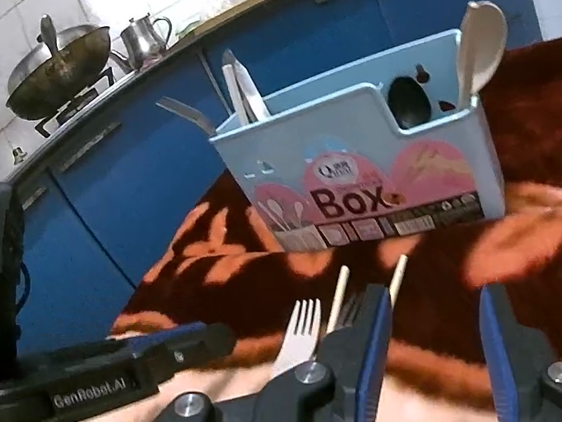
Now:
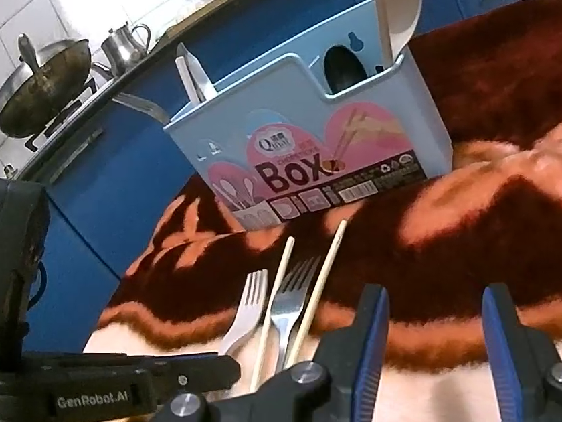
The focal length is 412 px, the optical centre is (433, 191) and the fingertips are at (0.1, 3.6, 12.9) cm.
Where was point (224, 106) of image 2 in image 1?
[284, 127]
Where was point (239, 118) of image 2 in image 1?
[300, 141]
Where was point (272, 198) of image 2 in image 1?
[322, 223]
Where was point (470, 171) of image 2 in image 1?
[532, 216]
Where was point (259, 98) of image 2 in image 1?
[324, 123]
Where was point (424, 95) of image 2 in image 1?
[487, 136]
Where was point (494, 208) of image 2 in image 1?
[559, 257]
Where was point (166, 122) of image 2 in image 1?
[214, 134]
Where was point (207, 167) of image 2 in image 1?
[254, 185]
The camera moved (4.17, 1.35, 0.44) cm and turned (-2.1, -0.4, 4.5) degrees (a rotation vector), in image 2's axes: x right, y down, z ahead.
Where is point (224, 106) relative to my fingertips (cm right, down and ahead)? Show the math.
Match in image 1: (284, 127)
Lens distortion: too large to triangulate
Depth ≈ 23.9 cm
Right of the camera ≈ -13.6 cm
Down from the camera ≈ -5.6 cm
From the fingertips = (right, down, depth) - fingertips = (-13.6, -5.6, 23.9) - (0.1, 3.6, 12.9) = (-13.7, -9.2, 11.0) cm
Between the fingers? no
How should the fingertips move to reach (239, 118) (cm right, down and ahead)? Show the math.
Match in image 1: (300, 141)
Lens distortion: too large to triangulate
Depth ≈ 24.3 cm
Right of the camera ≈ -12.5 cm
Down from the camera ≈ -4.8 cm
From the fingertips = (right, down, depth) - fingertips = (-12.5, -4.8, 24.3) - (0.1, 3.6, 12.9) = (-12.6, -8.4, 11.4) cm
Between the fingers? no
